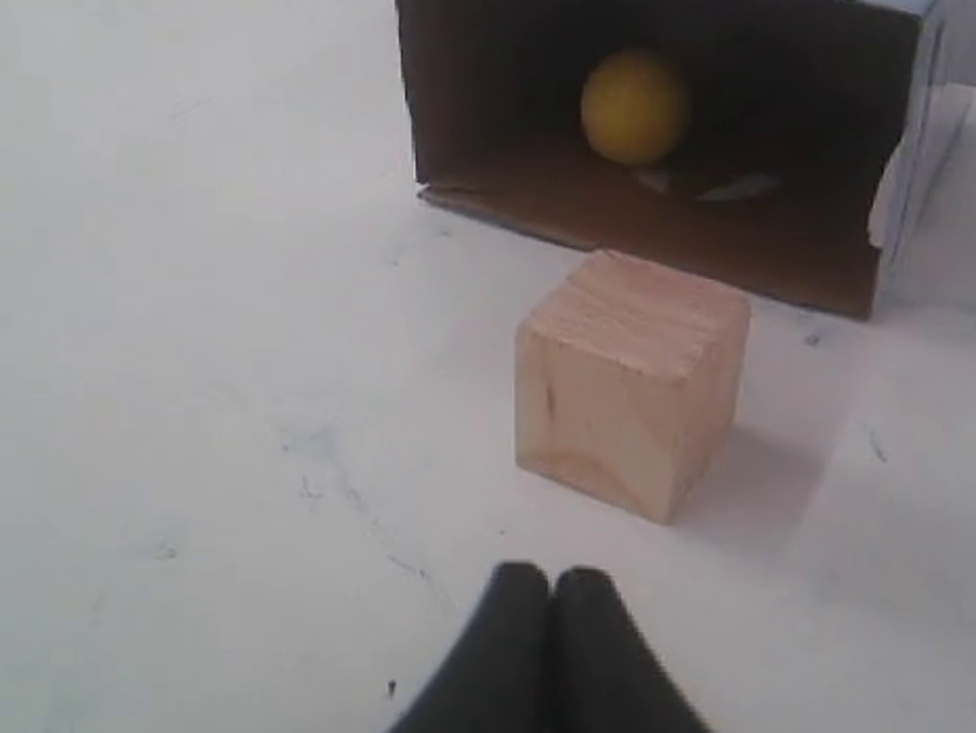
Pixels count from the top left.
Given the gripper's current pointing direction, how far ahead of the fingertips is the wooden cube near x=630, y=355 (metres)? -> 0.200
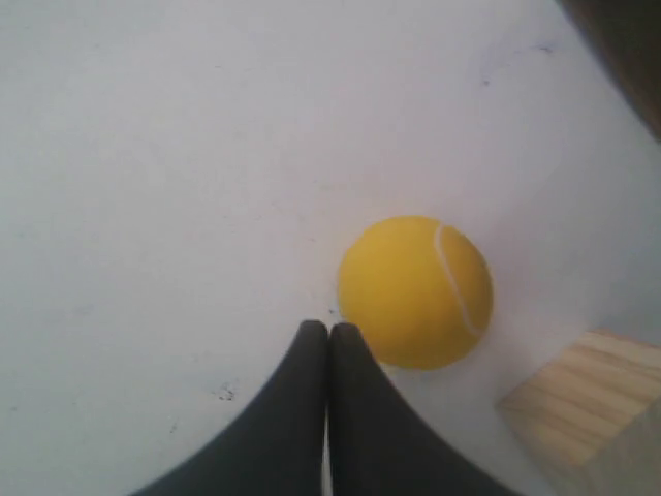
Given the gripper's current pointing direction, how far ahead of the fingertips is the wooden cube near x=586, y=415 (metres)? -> 0.047
